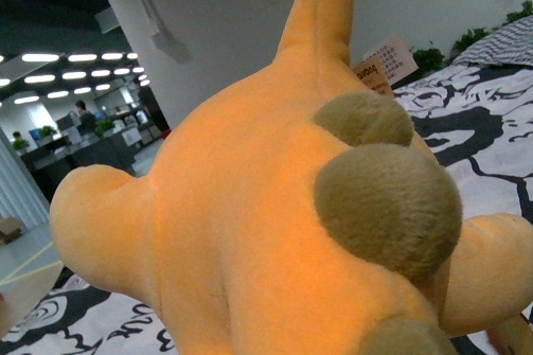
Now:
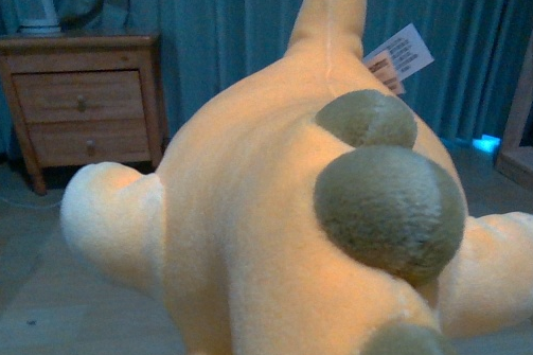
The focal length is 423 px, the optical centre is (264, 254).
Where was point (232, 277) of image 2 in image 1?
moved
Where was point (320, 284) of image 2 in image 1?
moved
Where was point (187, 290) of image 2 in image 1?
moved
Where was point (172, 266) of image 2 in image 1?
moved
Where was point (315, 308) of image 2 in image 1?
moved
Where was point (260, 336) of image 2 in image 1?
moved
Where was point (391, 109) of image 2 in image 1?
moved
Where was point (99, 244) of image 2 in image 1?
moved
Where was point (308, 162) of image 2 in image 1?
moved
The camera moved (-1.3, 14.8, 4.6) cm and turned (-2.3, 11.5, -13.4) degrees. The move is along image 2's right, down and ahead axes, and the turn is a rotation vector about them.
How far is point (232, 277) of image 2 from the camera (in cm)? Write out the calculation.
Match in image 1: it moved, so can't triangulate
Depth by eye ~ 7.4 cm
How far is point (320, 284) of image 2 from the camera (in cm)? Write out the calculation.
Match in image 1: it moved, so can't triangulate
Depth by eye ~ 6.1 cm
